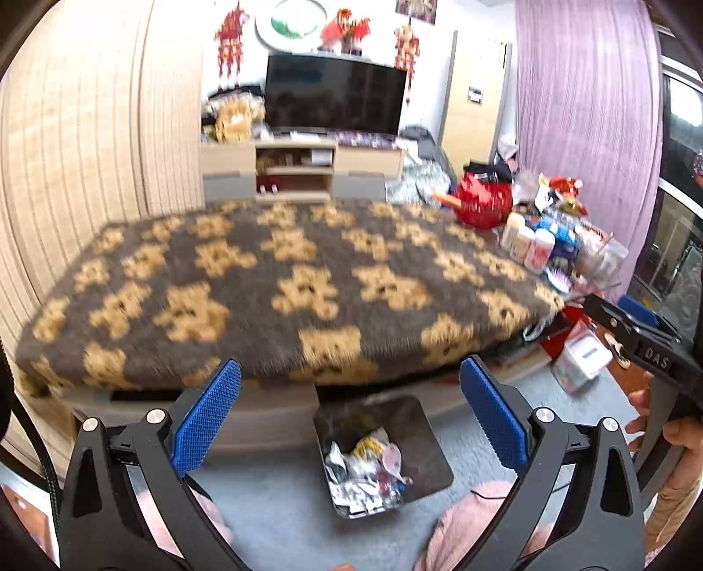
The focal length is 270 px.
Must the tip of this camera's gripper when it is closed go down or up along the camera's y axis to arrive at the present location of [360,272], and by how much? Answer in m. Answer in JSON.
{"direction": "up", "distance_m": 0.054}

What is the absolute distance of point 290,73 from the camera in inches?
58.37

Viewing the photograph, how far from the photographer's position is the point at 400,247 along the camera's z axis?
22.54 inches

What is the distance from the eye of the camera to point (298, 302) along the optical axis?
1.288 ft

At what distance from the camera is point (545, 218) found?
2.029 feet

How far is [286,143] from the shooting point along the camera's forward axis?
1.521 metres

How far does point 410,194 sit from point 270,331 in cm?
167.1

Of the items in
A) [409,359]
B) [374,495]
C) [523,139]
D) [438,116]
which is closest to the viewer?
[409,359]

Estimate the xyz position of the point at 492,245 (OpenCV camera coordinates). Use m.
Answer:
(0.383, -0.102, 0.666)

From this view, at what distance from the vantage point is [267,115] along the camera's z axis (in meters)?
1.620

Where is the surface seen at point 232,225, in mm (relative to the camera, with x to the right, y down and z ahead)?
(-282, -135, 582)

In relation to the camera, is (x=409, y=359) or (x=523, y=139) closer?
(x=409, y=359)

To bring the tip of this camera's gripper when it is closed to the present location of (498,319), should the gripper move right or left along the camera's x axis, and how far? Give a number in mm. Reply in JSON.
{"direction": "right", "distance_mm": 252}

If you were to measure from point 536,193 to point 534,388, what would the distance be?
67.4 centimetres

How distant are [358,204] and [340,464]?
67.0 cm

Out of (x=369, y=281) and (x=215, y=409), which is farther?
(x=369, y=281)

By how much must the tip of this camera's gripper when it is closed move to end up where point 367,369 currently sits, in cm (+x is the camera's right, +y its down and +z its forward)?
(2.2, 8.5, 23.2)

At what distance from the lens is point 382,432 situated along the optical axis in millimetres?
506

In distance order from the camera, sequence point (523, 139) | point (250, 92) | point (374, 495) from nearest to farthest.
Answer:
1. point (374, 495)
2. point (250, 92)
3. point (523, 139)

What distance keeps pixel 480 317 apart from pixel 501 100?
6.836ft

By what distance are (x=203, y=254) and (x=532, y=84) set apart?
2.526 m

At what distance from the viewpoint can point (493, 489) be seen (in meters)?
0.405

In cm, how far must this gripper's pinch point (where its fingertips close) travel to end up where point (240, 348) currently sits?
22.9

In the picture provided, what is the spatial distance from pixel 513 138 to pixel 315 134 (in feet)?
5.488

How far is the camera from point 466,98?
162.9 centimetres

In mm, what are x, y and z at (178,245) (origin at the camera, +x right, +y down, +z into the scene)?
(-367, -78, 484)

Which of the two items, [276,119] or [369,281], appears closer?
[369,281]
